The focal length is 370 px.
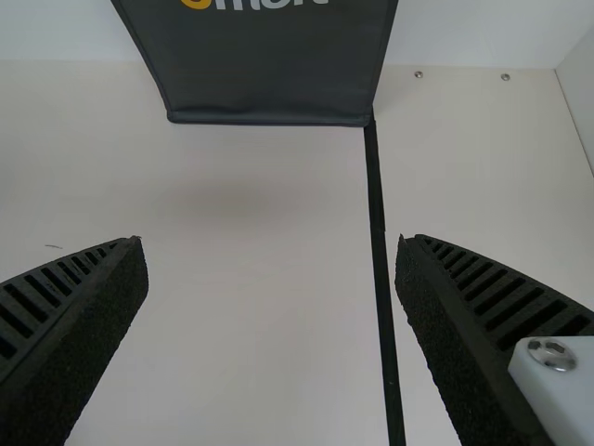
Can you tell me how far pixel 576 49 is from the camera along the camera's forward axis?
1.749ft

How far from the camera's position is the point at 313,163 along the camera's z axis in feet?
1.666

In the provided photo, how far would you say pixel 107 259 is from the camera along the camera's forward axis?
3.77 inches

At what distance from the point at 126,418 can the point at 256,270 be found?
8.17 inches

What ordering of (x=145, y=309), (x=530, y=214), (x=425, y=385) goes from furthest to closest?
(x=530, y=214) > (x=145, y=309) > (x=425, y=385)

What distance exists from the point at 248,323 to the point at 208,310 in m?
0.050

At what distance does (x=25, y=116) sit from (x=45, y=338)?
2.025ft

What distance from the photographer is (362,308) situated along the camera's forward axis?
42.9 cm

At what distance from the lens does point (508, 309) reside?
7.6cm

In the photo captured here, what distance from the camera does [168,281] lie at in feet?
1.444

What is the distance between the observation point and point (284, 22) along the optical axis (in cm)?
39.0

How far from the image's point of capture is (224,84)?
469 millimetres

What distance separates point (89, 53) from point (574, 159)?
0.747m

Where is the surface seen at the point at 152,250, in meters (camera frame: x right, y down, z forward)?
(-0.182, 0.035, 0.456)

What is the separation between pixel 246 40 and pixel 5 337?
16.16 inches

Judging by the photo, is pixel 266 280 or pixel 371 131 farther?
pixel 371 131

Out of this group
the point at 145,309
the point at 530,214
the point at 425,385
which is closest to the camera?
the point at 425,385

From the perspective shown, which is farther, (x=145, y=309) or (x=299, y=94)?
(x=299, y=94)

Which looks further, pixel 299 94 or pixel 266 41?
pixel 299 94

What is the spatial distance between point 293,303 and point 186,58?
318 mm

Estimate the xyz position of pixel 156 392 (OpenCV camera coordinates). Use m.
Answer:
(-0.153, 0.183, 0.391)

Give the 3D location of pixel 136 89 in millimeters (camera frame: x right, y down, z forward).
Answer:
(-249, -205, 560)

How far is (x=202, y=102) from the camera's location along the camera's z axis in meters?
0.501
